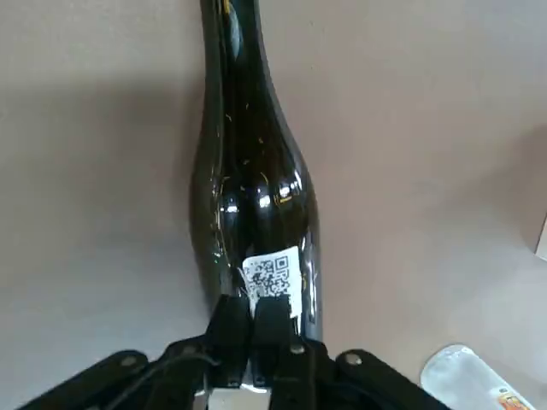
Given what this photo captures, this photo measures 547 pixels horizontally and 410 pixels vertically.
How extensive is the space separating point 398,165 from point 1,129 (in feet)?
0.956

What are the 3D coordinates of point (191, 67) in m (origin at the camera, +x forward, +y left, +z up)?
(0.208, 0.053, 0.090)

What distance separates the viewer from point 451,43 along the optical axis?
268mm

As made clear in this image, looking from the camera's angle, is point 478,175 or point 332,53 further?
point 478,175

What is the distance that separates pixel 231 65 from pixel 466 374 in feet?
1.589

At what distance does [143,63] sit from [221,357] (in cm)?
17.7

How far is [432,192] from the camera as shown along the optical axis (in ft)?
1.079

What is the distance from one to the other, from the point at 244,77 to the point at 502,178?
0.322 m

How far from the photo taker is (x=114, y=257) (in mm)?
241

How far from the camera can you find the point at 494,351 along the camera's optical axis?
0.522 meters

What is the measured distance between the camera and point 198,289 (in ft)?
0.911

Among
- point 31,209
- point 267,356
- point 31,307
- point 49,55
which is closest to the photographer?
point 267,356

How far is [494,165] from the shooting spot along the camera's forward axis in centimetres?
34.6

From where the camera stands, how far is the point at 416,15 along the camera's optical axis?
24.8cm

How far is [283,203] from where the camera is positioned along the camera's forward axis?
0.193 metres

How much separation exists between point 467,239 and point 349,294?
0.515ft

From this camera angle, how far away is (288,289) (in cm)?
19.9

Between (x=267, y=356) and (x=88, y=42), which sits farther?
(x=88, y=42)

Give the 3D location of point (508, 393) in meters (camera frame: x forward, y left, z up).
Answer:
(0.399, -0.282, -0.225)

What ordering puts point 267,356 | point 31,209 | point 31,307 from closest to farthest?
point 267,356 < point 31,209 < point 31,307

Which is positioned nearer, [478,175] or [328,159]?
[328,159]

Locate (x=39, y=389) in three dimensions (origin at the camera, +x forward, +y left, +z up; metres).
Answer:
(0.264, 0.190, -0.146)

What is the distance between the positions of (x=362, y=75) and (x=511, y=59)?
15.6 cm
